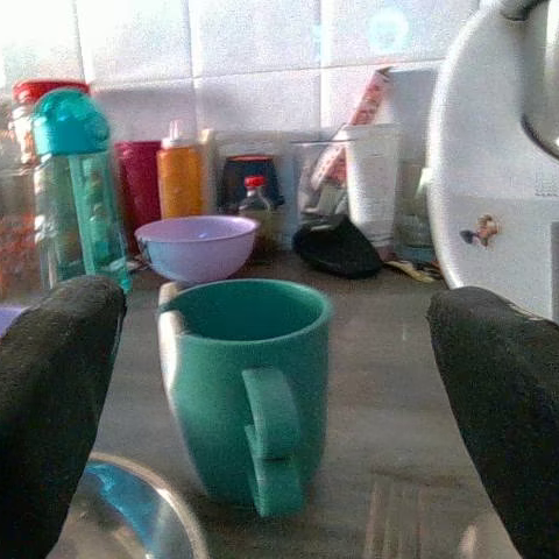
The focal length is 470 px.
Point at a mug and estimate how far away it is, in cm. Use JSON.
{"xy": [246, 390], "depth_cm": 18.7}
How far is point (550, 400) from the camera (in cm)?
6.2
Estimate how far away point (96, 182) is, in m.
0.467
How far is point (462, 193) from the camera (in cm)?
37.8
